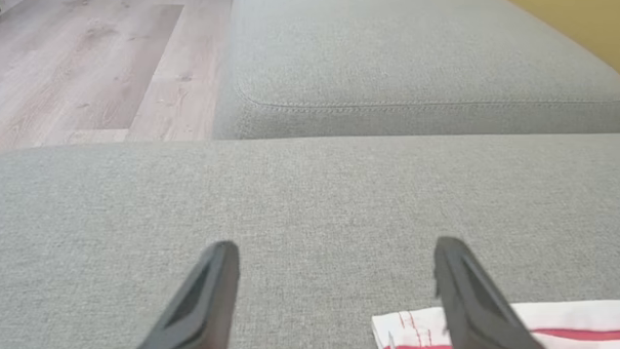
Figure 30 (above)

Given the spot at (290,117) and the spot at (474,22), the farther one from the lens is the spot at (474,22).
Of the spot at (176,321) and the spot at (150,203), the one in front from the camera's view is the spot at (176,321).
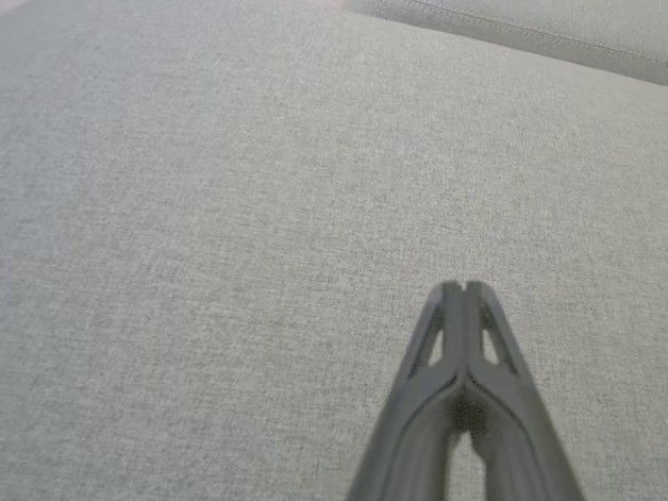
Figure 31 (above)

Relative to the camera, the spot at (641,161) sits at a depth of 302 mm.
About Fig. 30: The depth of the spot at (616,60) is 749 mm.
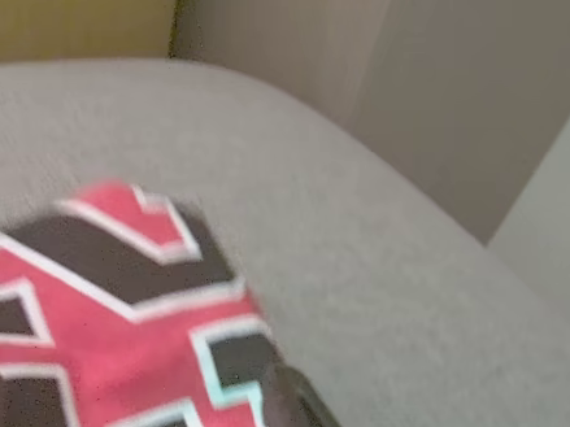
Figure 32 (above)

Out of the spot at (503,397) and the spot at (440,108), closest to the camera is the spot at (503,397).
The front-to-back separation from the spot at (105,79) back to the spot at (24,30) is 97 mm.
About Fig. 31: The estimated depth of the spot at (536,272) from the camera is 234 mm.
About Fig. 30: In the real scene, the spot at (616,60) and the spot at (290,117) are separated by 528 mm, point to point.
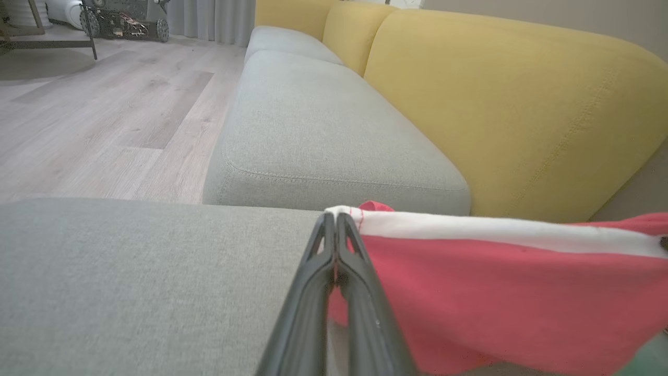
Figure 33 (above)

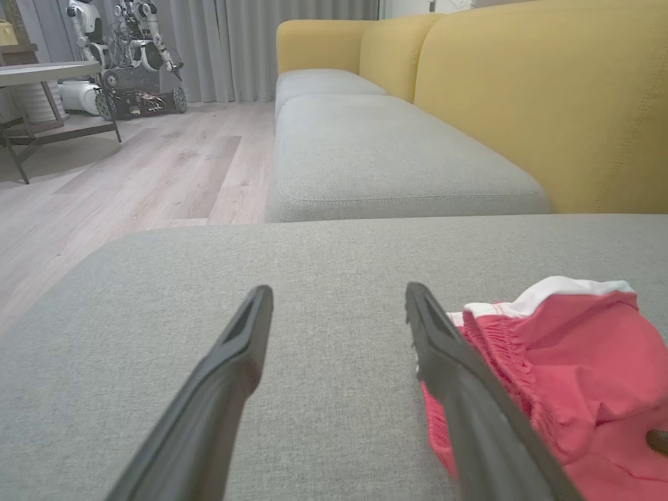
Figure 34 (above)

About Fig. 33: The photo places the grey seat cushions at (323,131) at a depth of 542 mm.
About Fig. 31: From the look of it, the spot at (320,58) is 360 mm from the camera.
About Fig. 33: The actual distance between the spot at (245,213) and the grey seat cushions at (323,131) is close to 301 mm.
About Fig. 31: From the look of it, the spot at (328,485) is 178 mm from the camera.
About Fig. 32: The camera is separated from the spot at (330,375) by 188 mm.
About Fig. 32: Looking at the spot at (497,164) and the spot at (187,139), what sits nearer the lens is the spot at (187,139).
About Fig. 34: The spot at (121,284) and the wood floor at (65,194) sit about 1472 mm from each other.
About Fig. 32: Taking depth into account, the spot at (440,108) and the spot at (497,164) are 115 mm apart.
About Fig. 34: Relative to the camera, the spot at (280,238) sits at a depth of 415 mm.
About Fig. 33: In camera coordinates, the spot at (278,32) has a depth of 1849 mm.
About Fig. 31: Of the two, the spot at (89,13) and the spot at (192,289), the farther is the spot at (89,13).
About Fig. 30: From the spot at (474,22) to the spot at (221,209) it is 585 mm.
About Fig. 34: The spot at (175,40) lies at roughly 3120 mm from the camera.
